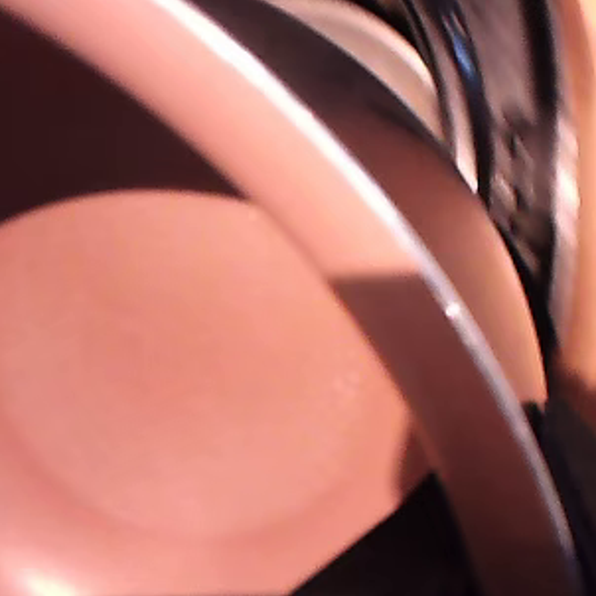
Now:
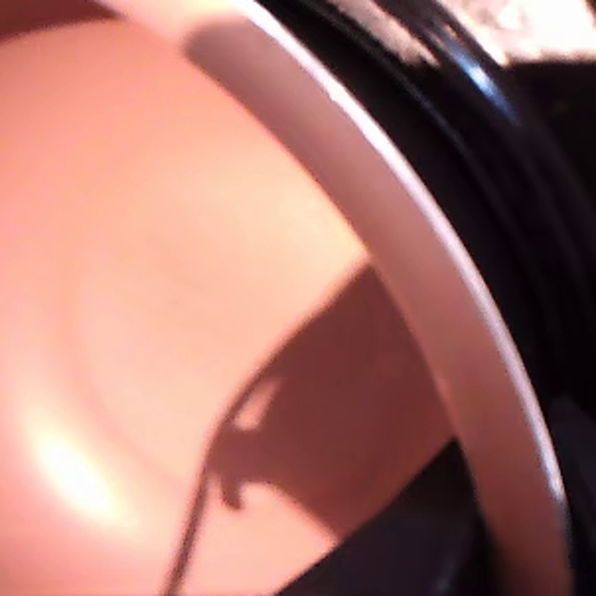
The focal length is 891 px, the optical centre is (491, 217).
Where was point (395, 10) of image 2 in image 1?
out of view
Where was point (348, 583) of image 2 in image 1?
on the gripper
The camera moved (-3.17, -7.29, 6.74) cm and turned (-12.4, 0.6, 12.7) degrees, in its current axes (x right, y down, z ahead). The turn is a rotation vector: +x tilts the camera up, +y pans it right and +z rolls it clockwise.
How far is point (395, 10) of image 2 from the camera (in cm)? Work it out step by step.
Same point in image 1: out of view, so can't triangulate
Estimated depth ≈ 12.8 cm
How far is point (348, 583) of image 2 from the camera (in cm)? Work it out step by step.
Same point in image 1: it moves with the camera, so can't triangulate
Estimated depth ≈ 8.3 cm
